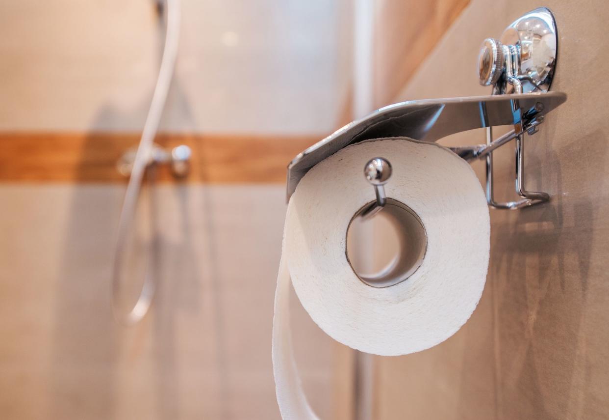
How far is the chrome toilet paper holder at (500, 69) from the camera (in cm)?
31.5
